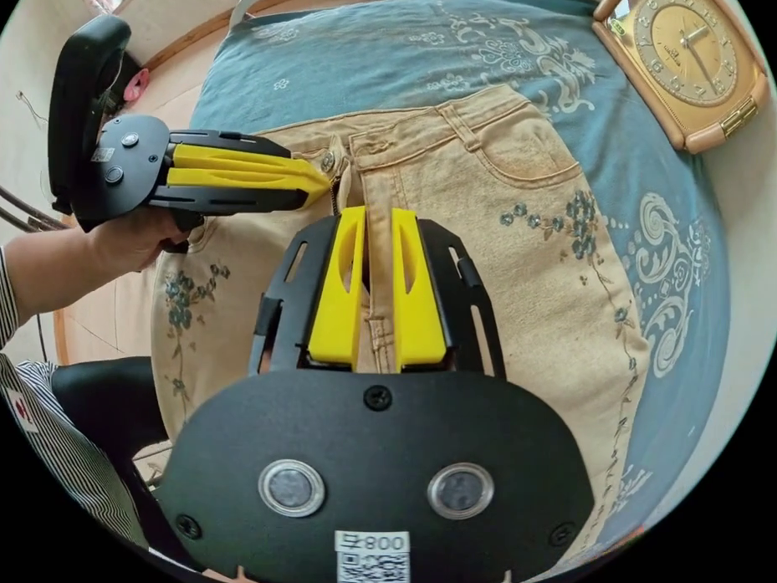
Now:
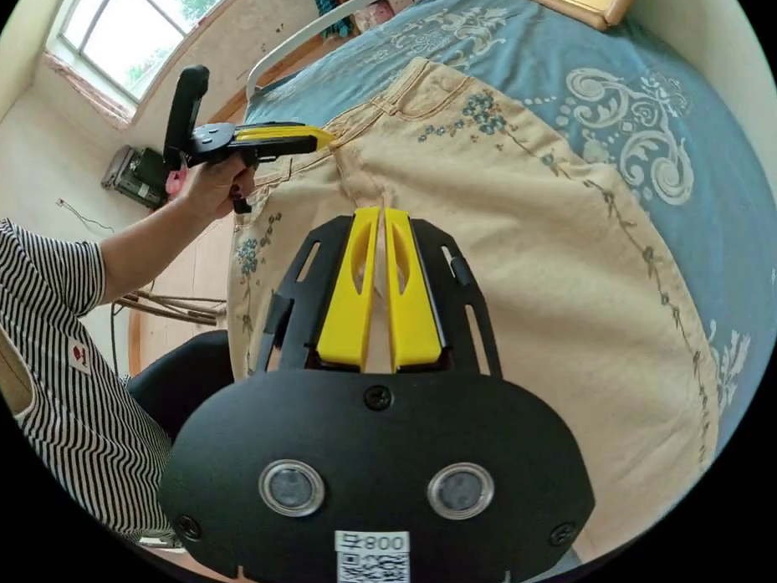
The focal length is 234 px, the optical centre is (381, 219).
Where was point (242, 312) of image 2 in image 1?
[172, 375]
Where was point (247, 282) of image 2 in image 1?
[178, 338]
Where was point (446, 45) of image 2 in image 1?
[526, 72]
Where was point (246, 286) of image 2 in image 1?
[175, 342]
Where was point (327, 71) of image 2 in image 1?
[350, 27]
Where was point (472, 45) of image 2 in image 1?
[559, 93]
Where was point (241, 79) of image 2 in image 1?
out of view
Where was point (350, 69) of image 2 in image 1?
[384, 38]
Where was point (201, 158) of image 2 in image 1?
moved
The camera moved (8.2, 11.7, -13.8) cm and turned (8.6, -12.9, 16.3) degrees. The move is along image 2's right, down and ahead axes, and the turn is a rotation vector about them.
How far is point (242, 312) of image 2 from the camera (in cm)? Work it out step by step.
In image 1: (172, 375)
Lens distortion: too large to triangulate
Depth ≈ 32.2 cm
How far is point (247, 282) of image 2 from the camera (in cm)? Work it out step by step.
In image 1: (178, 338)
Lens distortion: too large to triangulate
Depth ≈ 34.2 cm
